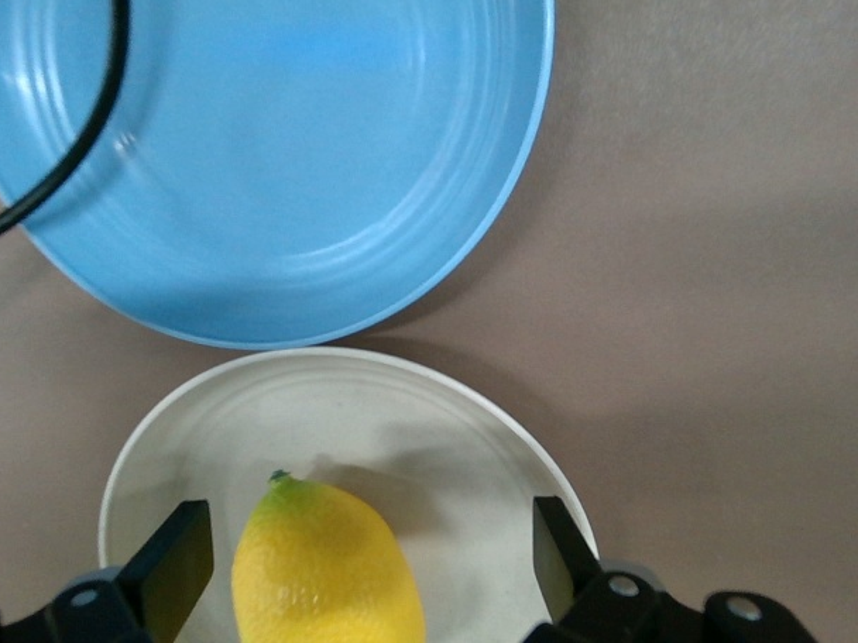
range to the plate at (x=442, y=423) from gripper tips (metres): 0.044
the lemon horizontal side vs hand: left
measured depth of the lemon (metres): 0.170
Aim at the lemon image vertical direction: down
